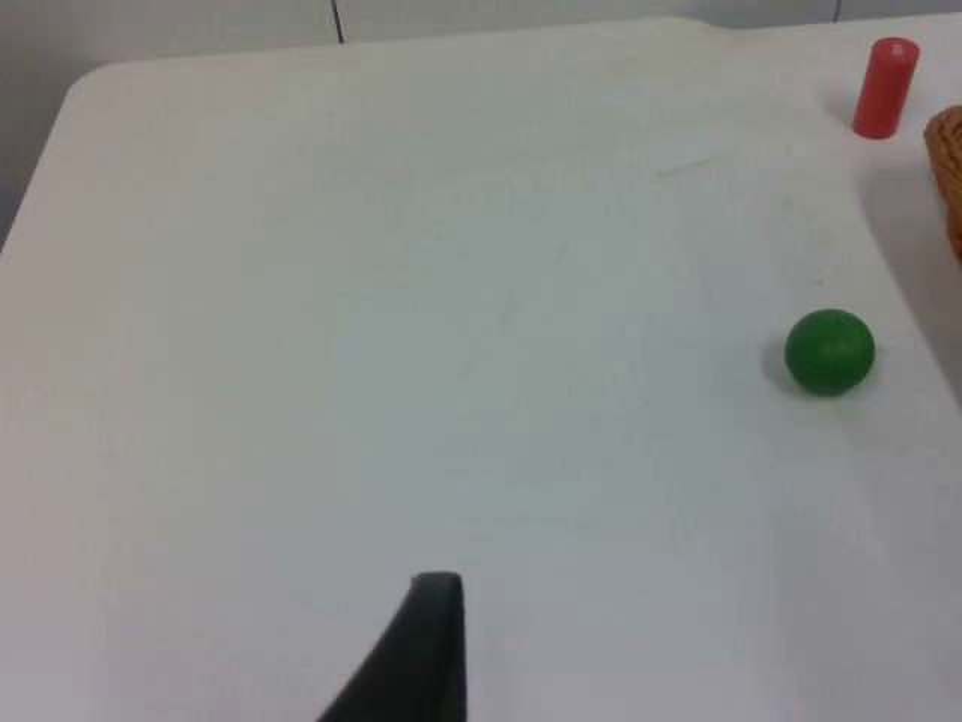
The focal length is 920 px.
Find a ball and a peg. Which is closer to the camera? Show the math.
Ball: pixel (827, 354), depth: about 46.4 cm
Peg: pixel (886, 89), depth: about 60.5 cm
Compare the depths: 46.4 < 60.5
Answer: ball
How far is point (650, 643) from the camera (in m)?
0.401
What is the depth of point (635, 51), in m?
0.717
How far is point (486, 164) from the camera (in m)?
0.631
